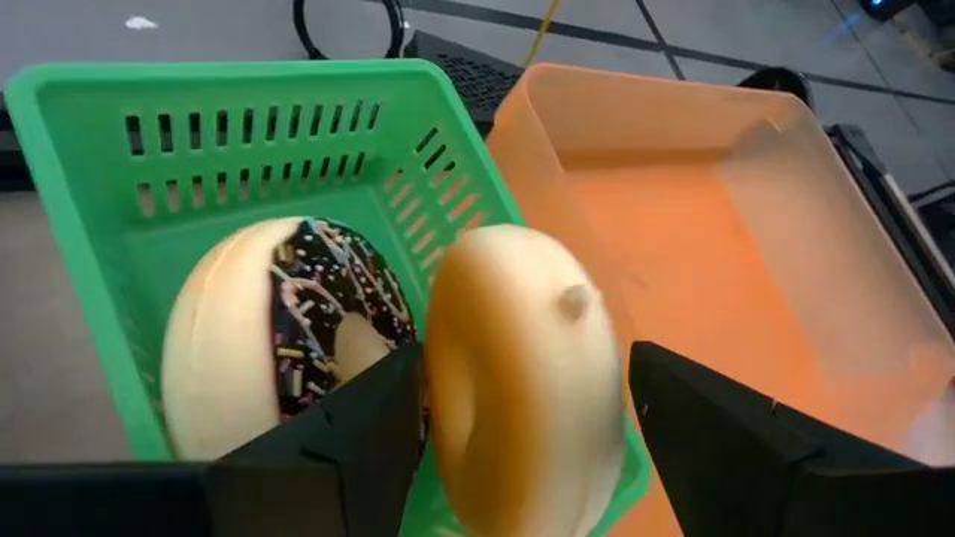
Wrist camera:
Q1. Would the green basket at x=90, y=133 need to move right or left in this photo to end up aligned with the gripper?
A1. right

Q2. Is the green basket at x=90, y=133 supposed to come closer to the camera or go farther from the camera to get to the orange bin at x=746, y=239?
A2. farther

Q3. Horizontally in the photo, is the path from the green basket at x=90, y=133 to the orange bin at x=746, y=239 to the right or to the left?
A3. right

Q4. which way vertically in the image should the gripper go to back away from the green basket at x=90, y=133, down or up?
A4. down

